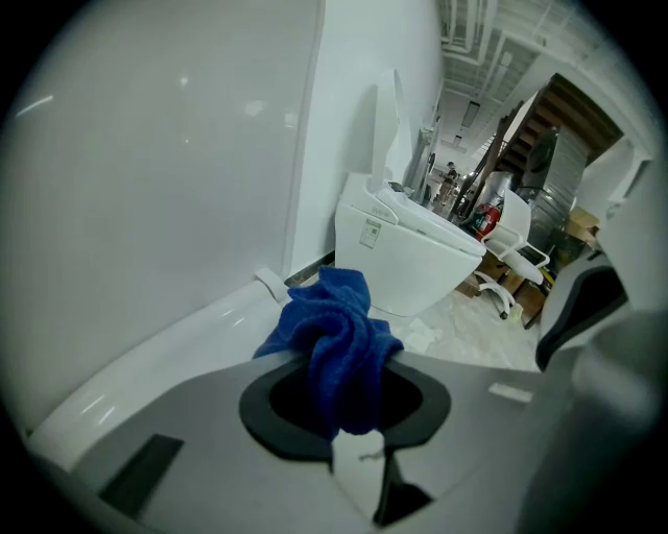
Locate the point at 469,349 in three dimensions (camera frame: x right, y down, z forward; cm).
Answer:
(68.5, 43.5, 61.1)

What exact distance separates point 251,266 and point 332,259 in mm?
788

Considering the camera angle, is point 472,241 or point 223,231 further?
point 472,241

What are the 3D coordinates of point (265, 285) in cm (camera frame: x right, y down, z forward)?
(-6.4, 1.8, 13.6)

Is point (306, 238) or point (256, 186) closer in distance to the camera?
point (256, 186)

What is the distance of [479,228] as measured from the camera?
157.6cm

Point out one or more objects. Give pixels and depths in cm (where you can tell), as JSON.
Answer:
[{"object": "white toilet seat", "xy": [436, 225], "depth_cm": 47.5}, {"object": "crumpled blue cloth", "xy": [337, 312], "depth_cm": 8.1}, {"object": "white wall", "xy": [157, 156]}]

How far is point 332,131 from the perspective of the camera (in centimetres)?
42.8

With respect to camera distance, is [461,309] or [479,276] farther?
[479,276]

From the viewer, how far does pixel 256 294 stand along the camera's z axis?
127 millimetres

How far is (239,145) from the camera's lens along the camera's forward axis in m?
0.072

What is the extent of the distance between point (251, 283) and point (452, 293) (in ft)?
4.147

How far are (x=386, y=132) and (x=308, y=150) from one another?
25.7cm

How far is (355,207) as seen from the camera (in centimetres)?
57.6

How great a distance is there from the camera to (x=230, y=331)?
0.099 m

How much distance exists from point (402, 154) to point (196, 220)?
94.5 centimetres

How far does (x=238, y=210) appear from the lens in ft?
0.308

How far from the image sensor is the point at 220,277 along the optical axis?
0.104 m
